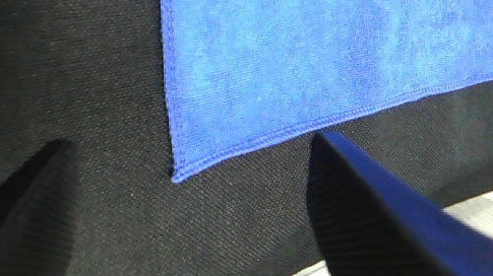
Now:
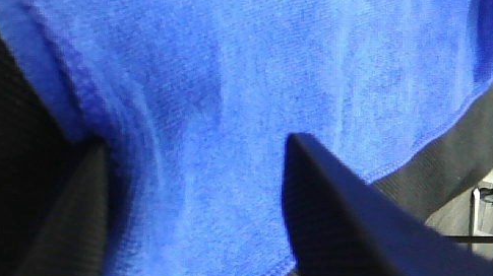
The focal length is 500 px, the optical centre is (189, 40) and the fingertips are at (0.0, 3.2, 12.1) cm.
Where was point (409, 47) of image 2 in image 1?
out of view
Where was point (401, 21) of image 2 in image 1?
out of view
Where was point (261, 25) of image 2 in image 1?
out of view
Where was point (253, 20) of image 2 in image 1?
out of view
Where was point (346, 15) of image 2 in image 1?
out of view
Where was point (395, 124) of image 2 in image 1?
[447, 55]
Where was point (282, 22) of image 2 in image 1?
out of view
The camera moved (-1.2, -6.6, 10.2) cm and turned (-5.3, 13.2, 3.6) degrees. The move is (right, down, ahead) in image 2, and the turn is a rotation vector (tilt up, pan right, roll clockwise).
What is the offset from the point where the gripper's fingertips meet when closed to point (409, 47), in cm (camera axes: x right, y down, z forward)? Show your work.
In image 1: out of view, so can't triangulate
Depth ≈ 23.3 cm
Right of the camera ≈ 10.1 cm
Down from the camera ≈ 0.3 cm
From the fingertips = (right, down, depth) - fingertips = (10.1, 0.3, 23.3) - (0.0, 3.2, 12.1) = (10.1, -2.9, 11.2) cm
If I closed now, would that point be between the fingertips? no
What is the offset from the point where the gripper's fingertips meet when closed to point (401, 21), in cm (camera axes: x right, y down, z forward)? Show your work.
In image 1: out of view, so can't triangulate
Depth ≈ 22.4 cm
Right of the camera = (x - centre x) * depth / focal length = (401 - 189) * 22.4 / 500 = 9.5 cm
Down from the camera = (y - centre y) * depth / focal length = (21 - 40) * 22.4 / 500 = -0.9 cm
From the fingertips = (right, down, depth) - fingertips = (9.5, -0.9, 22.4) - (0.0, 3.2, 12.1) = (9.5, -4.1, 10.3) cm
If I closed now, would that point be between the fingertips? no
